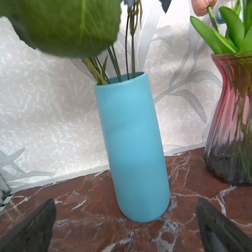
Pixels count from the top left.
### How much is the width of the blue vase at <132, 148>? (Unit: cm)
Roughly 8.3 cm.

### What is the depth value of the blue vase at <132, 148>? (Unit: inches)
About 7.5 in from the camera.

